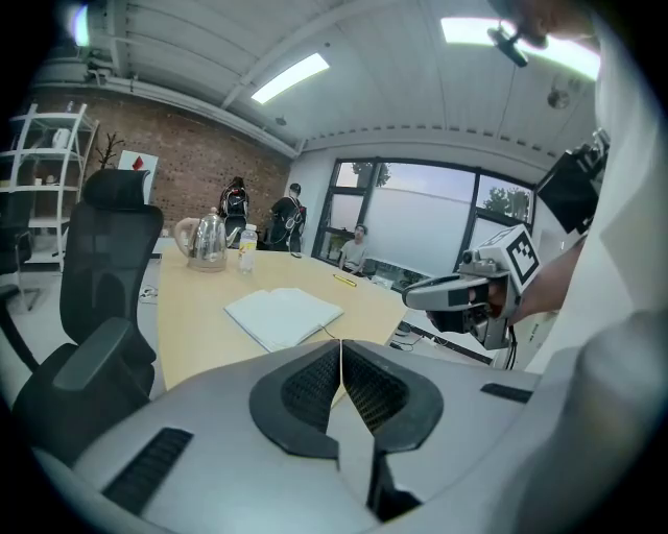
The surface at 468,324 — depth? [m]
0.18 meters
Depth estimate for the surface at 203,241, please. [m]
0.47 meters
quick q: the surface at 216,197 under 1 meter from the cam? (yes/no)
no
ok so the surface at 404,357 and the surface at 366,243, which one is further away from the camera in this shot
the surface at 366,243
